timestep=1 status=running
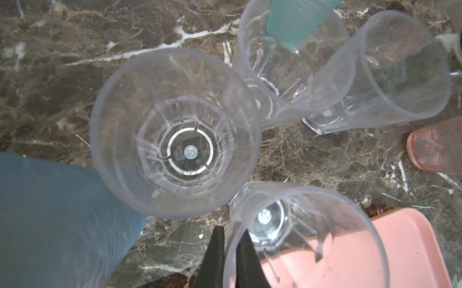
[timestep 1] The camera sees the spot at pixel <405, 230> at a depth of 19.7 cm.
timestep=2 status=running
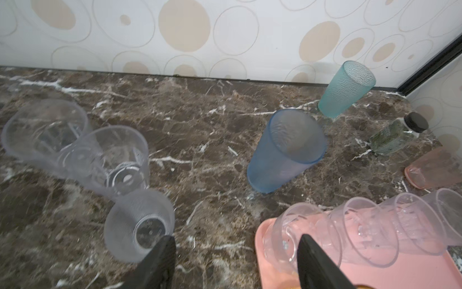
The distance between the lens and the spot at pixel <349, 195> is 38.4 cm.
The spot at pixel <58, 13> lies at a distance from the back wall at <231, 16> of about 31.4 cm.
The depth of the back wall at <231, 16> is 38.9 cm.
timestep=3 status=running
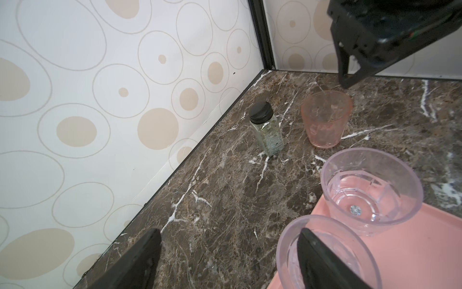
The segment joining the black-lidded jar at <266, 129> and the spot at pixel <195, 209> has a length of 21.7 cm.
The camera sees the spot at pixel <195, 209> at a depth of 35.1 cm.
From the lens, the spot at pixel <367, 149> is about 19.0 cm away.
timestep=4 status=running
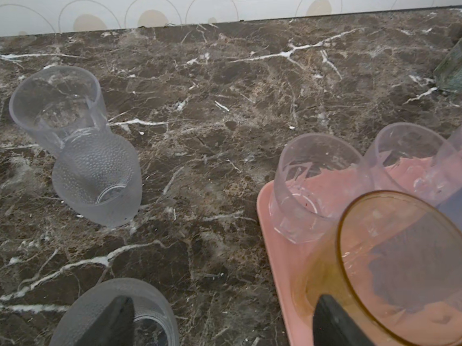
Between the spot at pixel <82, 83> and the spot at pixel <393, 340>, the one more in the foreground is the spot at pixel <393, 340>.
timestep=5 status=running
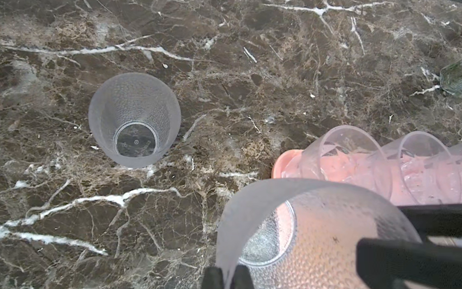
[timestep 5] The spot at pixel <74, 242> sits 25.9 cm from the camera.
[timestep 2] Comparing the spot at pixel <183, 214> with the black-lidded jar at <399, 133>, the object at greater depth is the black-lidded jar at <399, 133>.
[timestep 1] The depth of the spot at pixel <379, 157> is 21.3 cm.
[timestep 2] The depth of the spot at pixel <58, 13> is 33.6 cm.
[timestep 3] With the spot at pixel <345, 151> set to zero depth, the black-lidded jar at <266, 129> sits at 9.6 cm.
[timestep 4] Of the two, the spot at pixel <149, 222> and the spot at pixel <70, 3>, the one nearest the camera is the spot at pixel <149, 222>.
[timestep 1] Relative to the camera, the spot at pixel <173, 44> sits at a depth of 18.5 cm.
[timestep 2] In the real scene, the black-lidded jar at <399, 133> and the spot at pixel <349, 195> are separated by 17.3 cm, point to point.
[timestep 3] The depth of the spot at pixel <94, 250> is 40.1 cm.
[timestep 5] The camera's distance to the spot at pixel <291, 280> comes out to 13.9 cm.
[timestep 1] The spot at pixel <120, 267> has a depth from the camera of 14.1 cm.
